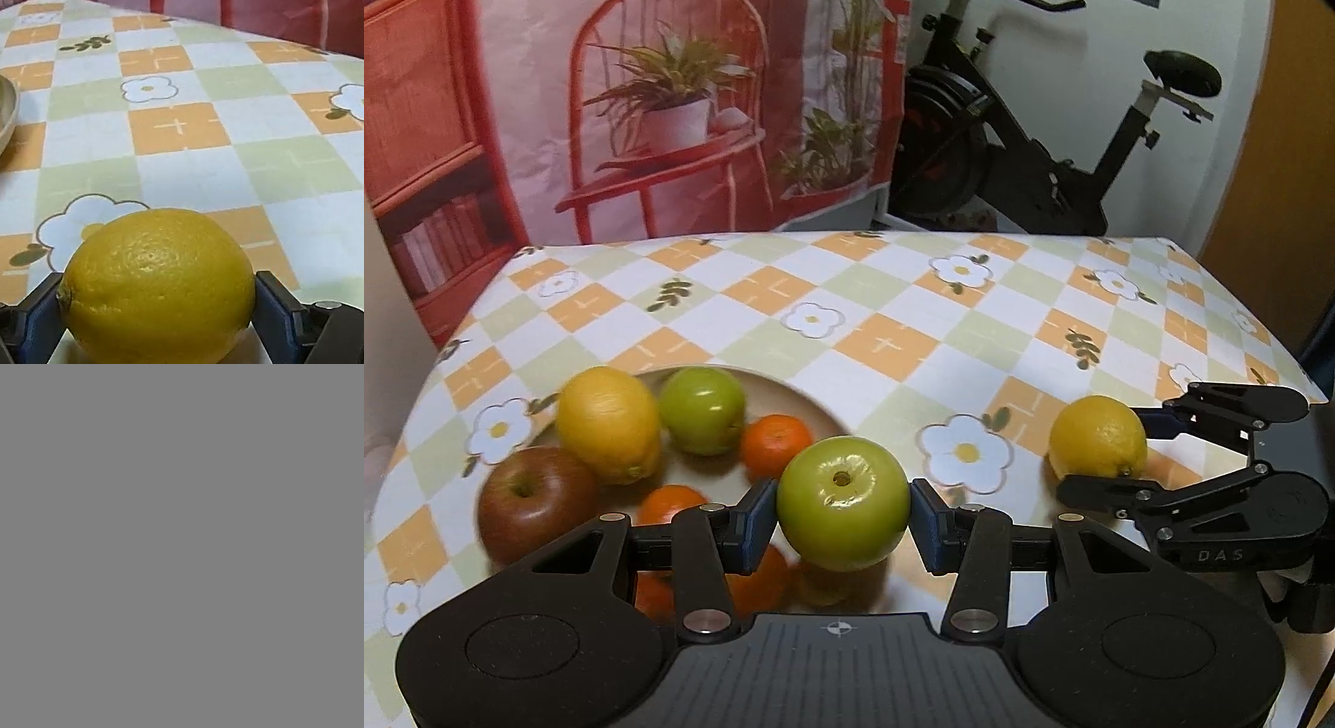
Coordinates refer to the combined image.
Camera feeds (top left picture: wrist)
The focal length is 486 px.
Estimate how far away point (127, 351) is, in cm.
11.4
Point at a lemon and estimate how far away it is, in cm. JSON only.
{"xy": [159, 294], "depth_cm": 11.4}
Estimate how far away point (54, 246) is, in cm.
21.8
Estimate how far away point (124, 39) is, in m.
0.436
